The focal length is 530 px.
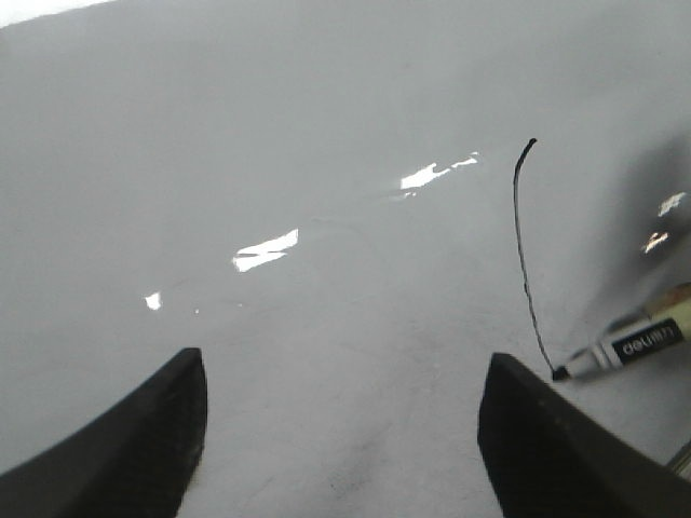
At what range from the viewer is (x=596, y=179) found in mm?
280

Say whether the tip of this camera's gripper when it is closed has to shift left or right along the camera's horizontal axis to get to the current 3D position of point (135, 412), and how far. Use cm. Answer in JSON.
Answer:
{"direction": "left", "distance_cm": 3.2}

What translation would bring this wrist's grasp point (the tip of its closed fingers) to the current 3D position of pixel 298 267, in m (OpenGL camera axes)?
(-0.018, 0.022, -0.089)

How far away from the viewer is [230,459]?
0.633 ft

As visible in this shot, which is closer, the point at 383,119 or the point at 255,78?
the point at 255,78

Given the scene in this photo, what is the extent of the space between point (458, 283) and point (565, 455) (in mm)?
161

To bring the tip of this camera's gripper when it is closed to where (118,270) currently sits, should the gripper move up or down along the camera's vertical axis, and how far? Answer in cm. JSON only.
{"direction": "up", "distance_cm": 2.2}

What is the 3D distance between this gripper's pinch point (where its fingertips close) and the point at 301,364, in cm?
9.1

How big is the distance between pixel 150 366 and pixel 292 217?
72 millimetres

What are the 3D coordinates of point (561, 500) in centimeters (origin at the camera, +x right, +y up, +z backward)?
(3.2, -3.9, -8.1)

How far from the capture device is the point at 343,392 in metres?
0.213

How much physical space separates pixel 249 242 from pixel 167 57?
0.230 feet

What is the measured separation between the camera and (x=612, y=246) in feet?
0.933

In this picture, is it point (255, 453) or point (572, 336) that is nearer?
point (255, 453)

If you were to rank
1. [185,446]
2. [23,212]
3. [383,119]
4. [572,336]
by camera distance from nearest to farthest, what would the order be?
1. [185,446]
2. [23,212]
3. [383,119]
4. [572,336]

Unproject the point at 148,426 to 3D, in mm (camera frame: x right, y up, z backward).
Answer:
(-30, -29, -82)

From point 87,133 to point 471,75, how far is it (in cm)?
16.3

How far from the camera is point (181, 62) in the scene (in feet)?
0.617

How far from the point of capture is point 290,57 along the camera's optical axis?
0.676 ft

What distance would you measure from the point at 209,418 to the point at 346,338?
59 mm

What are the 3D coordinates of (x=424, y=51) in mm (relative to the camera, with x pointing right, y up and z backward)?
(34, 81, -234)

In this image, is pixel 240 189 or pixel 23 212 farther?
pixel 240 189

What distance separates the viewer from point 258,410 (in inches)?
7.77

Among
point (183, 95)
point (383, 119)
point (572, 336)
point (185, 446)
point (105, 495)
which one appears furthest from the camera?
point (572, 336)

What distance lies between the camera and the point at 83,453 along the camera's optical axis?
0.237ft

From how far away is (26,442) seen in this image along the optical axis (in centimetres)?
16.6

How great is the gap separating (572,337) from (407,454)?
107 mm
